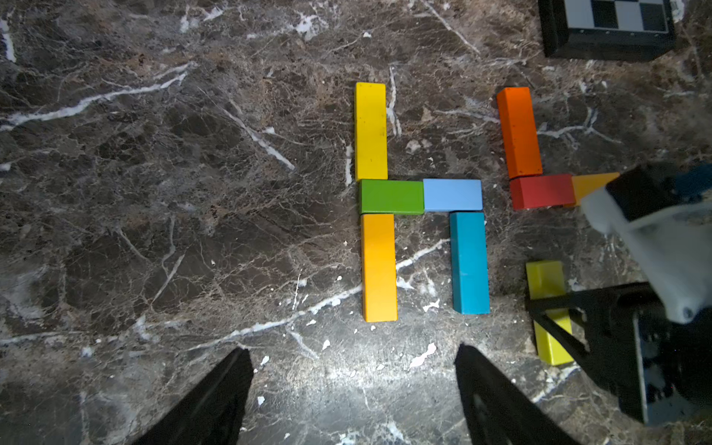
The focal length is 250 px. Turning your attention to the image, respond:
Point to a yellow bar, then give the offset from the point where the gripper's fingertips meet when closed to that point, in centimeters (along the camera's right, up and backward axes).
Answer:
[371,130], offset (2.1, 12.7, -14.5)

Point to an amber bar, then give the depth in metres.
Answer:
(379, 267), 0.227 metres

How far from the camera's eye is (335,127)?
9.87 inches

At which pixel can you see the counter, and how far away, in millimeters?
[154,193], 224 millimeters

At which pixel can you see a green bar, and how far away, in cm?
[392, 197], 23.5 cm

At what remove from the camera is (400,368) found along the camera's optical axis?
23.4 cm

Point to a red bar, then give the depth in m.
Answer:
[541,191], 0.256 m

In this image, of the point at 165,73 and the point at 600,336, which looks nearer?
the point at 600,336

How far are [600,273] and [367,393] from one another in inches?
10.88

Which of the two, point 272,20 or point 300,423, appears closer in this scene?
point 300,423

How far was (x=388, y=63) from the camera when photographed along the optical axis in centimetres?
26.5

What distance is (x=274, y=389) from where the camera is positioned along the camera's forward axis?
219mm

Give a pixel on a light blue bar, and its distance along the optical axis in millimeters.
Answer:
(452, 194), 243 millimeters

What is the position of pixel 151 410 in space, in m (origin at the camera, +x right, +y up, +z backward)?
(-0.164, -0.151, -0.206)

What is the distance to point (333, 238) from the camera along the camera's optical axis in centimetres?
24.0

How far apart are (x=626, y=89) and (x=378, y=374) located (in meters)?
0.423

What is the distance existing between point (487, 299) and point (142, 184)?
333mm

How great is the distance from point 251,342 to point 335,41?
287 mm

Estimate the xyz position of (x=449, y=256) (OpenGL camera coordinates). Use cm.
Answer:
(10.1, -3.8, -25.2)

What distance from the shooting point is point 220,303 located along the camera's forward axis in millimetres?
221

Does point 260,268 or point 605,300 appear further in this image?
point 260,268

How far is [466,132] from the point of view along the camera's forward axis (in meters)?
0.269

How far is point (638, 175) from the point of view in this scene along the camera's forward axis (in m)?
0.169
